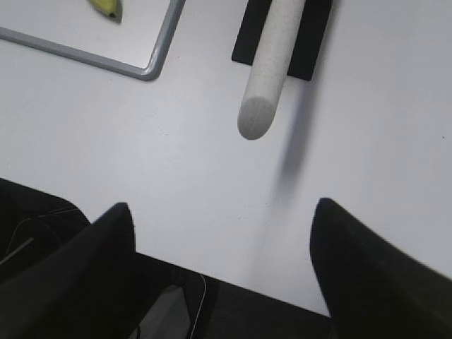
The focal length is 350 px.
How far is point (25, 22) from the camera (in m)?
0.329
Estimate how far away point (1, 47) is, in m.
0.332
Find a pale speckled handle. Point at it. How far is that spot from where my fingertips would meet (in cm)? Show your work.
Where the fingertips would meet: at (224, 229), depth ≈ 12.1 cm
Pale speckled handle: at (277, 44), depth ≈ 17.6 cm
Forward = object depth − fingertip depth = 17.6 − 12.1 = 5.5 cm
Right of the fingertips ≈ 2.6 cm
Down from the fingertips ≈ -8.2 cm
Distance = √(forward² + right² + down²) = √(5.5² + 2.6² + (-8.2)²) = 10.2 cm
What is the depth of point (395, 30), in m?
0.324
